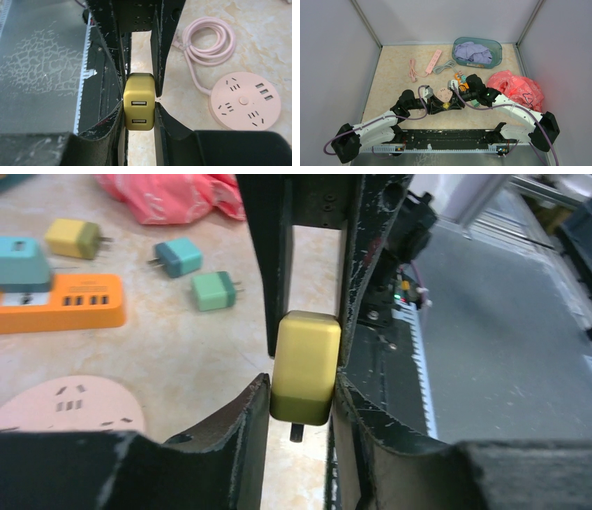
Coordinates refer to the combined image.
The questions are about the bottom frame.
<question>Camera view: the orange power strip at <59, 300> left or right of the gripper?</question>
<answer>left</answer>
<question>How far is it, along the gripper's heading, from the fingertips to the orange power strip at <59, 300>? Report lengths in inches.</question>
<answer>5.3 inches</answer>
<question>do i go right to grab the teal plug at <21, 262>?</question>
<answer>no</answer>
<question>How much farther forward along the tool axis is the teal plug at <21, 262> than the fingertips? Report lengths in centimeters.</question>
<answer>13.5 centimeters</answer>
